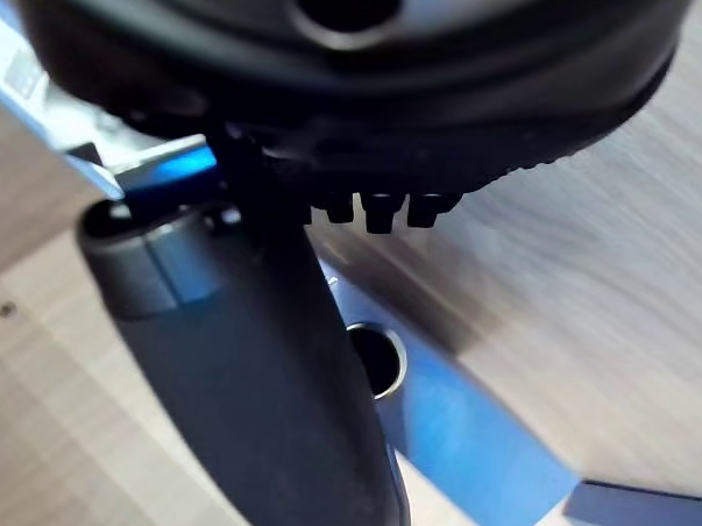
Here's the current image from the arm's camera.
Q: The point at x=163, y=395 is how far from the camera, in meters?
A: roughly 0.058 meters
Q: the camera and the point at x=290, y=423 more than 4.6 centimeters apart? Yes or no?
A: yes
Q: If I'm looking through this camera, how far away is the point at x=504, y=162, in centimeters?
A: roughly 6.4 centimeters
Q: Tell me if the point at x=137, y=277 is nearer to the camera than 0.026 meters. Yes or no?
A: no
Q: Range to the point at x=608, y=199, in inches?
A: roughly 5.1 inches
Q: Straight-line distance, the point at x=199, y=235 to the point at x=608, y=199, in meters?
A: roughly 0.145 meters
